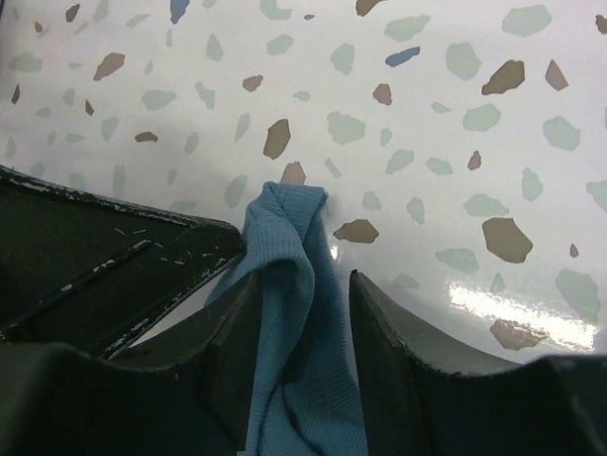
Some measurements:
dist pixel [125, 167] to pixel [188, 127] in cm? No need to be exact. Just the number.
4
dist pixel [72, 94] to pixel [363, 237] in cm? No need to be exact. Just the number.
19
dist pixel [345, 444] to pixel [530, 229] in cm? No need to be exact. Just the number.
12
